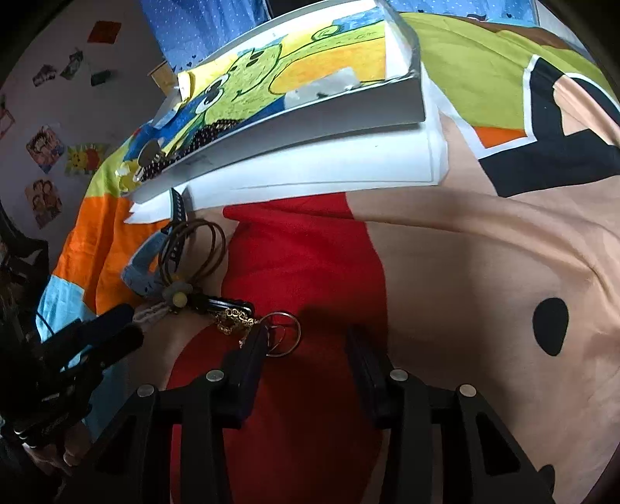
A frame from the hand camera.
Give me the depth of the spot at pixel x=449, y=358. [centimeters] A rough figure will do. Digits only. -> 9
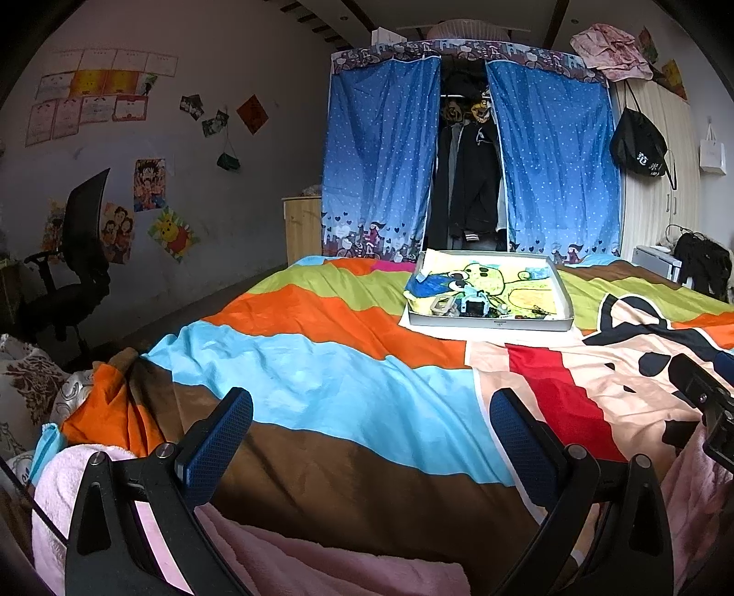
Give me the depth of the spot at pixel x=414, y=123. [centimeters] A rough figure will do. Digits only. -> 116
